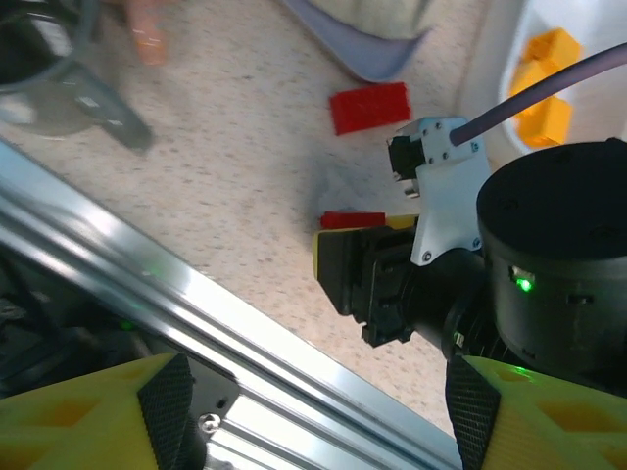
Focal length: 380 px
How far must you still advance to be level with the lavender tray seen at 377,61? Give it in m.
About 0.28 m along the axis.
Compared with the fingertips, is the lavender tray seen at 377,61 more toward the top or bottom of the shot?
The lavender tray seen at 377,61 is closer to the top edge than the fingertips.
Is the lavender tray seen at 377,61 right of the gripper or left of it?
Should be right.
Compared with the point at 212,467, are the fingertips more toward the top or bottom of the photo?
The fingertips are closer to the top edge than the point at 212,467.
